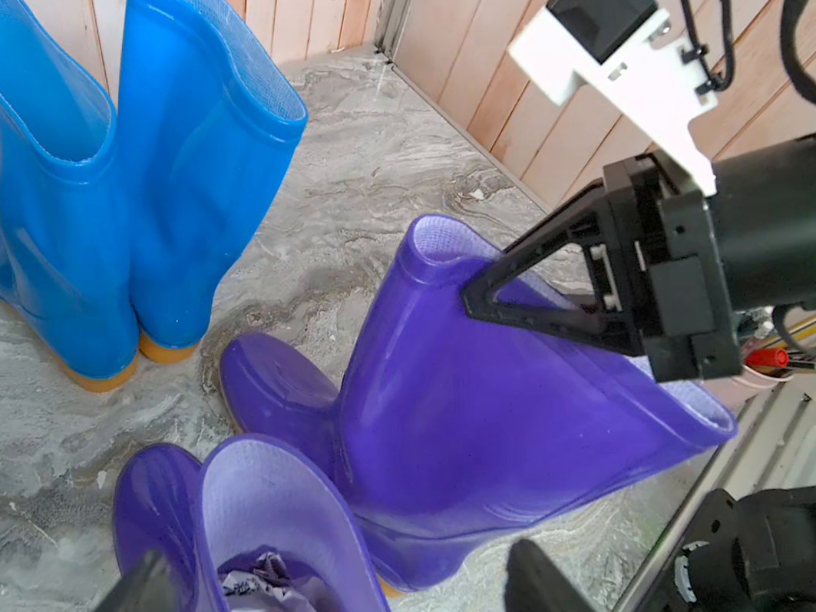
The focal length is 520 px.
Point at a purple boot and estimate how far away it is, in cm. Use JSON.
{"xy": [483, 425], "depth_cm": 27.5}
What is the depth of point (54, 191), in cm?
25.8
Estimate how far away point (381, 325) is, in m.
0.281
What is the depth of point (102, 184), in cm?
26.3
